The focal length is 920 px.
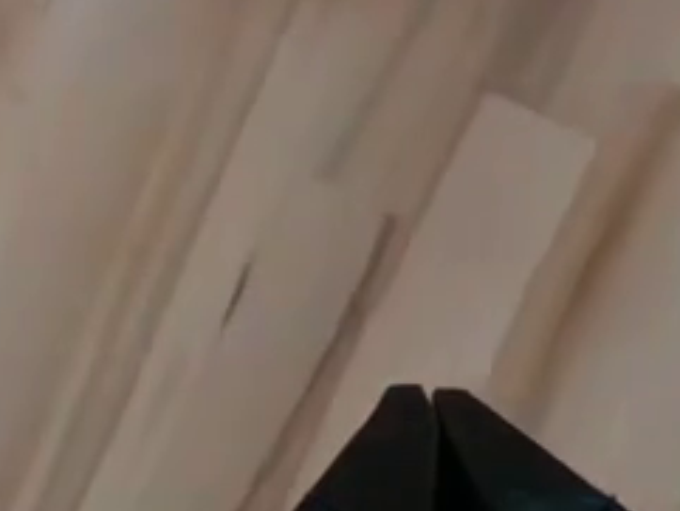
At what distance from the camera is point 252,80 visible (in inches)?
12.64

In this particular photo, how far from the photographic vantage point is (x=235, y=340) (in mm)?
329

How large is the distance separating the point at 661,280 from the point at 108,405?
0.202m

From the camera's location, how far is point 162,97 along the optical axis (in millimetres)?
328

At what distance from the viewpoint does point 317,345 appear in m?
0.323

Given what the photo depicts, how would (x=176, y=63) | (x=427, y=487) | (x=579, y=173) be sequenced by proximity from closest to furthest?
(x=427, y=487), (x=579, y=173), (x=176, y=63)

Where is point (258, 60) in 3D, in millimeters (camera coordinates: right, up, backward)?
(-28, 67, -320)

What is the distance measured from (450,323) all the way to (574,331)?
0.042 m

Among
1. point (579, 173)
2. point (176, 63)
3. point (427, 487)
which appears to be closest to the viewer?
point (427, 487)

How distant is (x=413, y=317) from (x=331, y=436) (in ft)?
0.171

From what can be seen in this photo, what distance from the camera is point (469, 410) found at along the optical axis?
0.096 m

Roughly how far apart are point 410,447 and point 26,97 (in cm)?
29.2

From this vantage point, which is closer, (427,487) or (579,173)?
(427,487)

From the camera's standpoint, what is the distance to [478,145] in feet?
1.004

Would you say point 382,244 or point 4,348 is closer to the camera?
point 382,244

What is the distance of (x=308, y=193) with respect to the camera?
320 mm

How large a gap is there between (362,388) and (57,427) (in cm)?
11.9

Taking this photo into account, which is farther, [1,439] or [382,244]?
[1,439]

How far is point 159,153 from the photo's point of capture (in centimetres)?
33.0

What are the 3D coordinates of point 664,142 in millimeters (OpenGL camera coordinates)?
(105, 36, -294)

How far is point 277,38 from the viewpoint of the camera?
1.044 feet

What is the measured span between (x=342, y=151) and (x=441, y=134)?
0.113 ft

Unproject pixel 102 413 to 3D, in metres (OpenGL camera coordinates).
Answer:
(-0.088, -0.059, -0.342)
